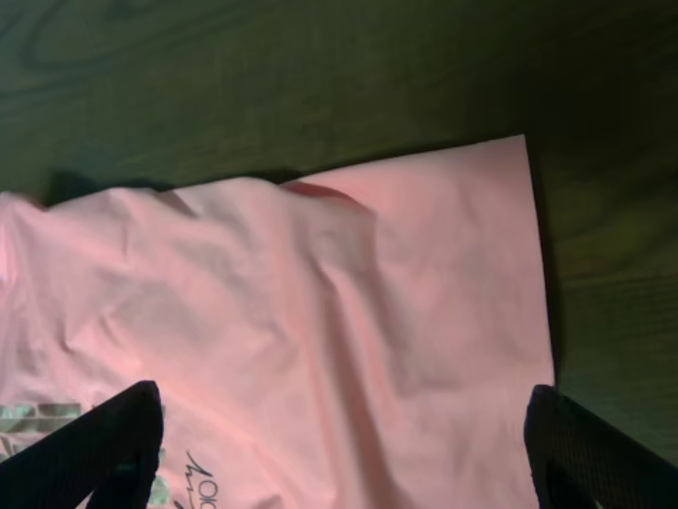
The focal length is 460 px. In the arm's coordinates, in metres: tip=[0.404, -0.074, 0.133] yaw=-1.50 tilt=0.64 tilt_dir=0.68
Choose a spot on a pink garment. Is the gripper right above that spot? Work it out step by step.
Pink garment: at (321, 303)
Where the gripper would land: (456, 346)
Offset right in the image ≈ -0.072 m
Offset up in the image ≈ 0.020 m
Image right, in the arm's axes = (cos(yaw), sin(yaw)) = (cos(-1.50), sin(-1.50)) = (0.071, -0.997)
Image up, in the arm's axes = (-sin(yaw), cos(yaw)) = (0.997, 0.071)
Move = offset right · image right + offset up · image up = -0.072 · (0.071, -0.997) + 0.020 · (0.997, 0.071) = (0.015, 0.073) m
Target = tip + move = (0.404, -0.074) + (0.015, 0.073) = (0.419, -0.001) m
Distance to move = √(0.015² + 0.073²) = 0.075 m
Lined up (within 0.02 m)? 0.075 ≥ 0.02, so no
